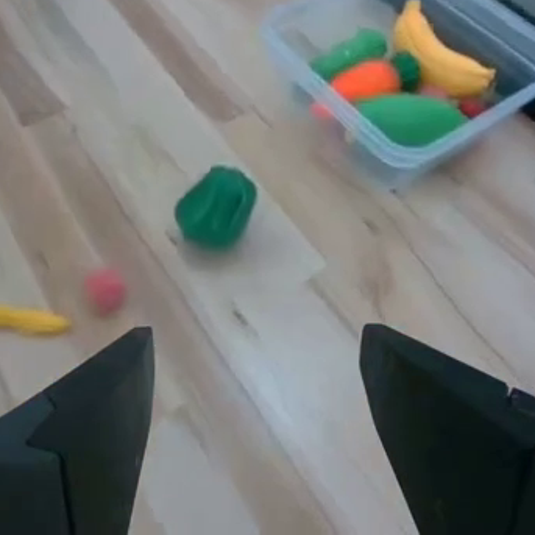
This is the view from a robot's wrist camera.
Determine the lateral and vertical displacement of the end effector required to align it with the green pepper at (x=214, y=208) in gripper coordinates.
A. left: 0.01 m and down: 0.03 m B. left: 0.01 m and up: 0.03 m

A. left: 0.01 m and down: 0.03 m

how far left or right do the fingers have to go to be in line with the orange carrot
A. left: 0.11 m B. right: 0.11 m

B. right: 0.11 m

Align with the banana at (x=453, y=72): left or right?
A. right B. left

A. right

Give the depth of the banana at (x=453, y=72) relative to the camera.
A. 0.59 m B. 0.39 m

B. 0.39 m

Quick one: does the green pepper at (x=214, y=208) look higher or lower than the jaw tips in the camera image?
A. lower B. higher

B. higher

